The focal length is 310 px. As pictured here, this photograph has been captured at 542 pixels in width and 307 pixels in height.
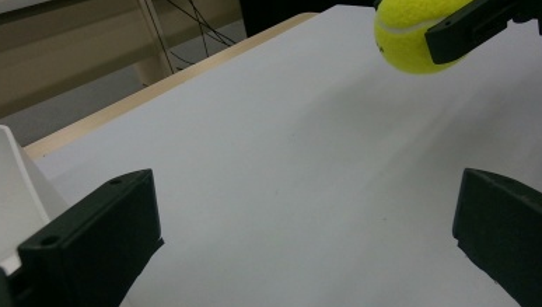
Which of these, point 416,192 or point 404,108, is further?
point 404,108

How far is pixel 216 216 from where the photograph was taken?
25.4 cm

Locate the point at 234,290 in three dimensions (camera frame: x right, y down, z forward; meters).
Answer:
(-0.024, 0.091, 0.201)

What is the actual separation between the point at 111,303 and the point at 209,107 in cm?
34.7

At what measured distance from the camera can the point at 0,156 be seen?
23.6 centimetres

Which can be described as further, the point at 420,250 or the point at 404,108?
the point at 404,108

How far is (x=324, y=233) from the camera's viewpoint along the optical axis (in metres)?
0.225

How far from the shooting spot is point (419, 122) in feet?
1.026

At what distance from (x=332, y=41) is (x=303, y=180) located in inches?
13.28

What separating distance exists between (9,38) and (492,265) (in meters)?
1.710

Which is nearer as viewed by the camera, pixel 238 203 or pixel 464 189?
pixel 464 189

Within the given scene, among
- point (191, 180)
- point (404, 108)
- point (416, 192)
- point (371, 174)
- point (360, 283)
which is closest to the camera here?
point (360, 283)

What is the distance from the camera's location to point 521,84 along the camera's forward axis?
34.2 centimetres

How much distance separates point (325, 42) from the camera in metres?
0.519

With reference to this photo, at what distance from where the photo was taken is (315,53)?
486mm

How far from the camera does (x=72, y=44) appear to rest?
1390 mm

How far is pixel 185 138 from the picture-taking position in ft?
1.155

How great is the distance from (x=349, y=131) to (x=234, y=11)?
165.1 cm

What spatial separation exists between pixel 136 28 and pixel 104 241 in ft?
5.529

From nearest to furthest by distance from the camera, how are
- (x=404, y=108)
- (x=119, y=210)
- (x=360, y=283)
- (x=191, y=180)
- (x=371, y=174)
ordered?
(x=119, y=210) → (x=360, y=283) → (x=371, y=174) → (x=191, y=180) → (x=404, y=108)

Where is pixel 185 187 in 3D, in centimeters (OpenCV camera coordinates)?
(-8.0, 3.1, 28.6)

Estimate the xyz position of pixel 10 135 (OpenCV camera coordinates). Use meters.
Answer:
(-0.178, -0.012, 0.213)

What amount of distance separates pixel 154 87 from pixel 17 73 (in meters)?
1.221
